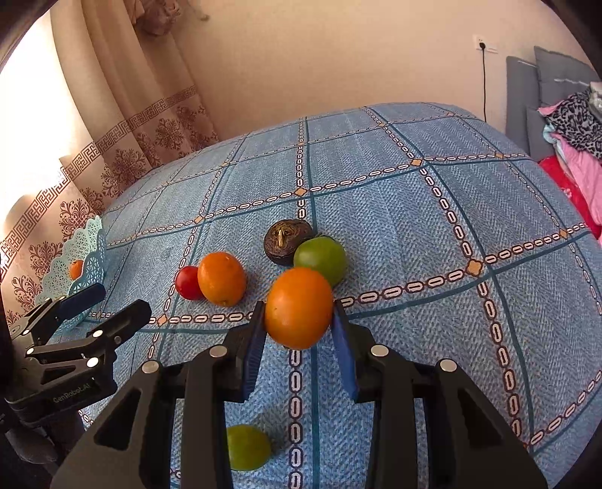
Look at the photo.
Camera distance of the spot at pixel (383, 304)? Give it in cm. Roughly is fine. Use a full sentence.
From where the picture was taken, the spot at pixel (383, 304) is about 14 centimetres away.
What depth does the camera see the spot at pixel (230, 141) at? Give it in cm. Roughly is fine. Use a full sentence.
The distance between the lens and the spot at pixel (230, 141) is 45 centimetres.
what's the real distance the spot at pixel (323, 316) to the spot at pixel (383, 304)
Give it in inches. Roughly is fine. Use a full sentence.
Taking depth into account, the spot at pixel (323, 316) and the spot at pixel (383, 304) are 2 inches apart.
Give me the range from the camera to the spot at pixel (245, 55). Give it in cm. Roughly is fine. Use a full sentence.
The spot at pixel (245, 55) sits 77 centimetres from the camera.
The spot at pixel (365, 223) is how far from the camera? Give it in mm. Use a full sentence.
The distance between the lens and the spot at pixel (365, 223) is 188 millimetres.
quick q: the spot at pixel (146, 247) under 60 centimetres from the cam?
Yes
